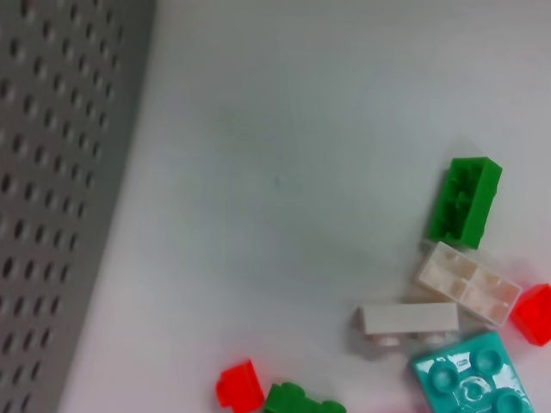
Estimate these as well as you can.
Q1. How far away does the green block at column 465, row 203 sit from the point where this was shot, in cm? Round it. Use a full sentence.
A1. From where the picture was taken, the green block at column 465, row 203 is about 19 centimeters away.

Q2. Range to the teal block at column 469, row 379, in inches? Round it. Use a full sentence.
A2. The teal block at column 469, row 379 lies at roughly 7 inches from the camera.

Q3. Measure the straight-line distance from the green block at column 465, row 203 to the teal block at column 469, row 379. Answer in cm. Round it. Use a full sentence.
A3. The vector from the green block at column 465, row 203 to the teal block at column 469, row 379 has a length of 6 centimeters.

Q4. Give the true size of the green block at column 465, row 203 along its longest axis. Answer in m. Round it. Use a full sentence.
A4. At its longest, the green block at column 465, row 203 measures roughly 0.03 meters.

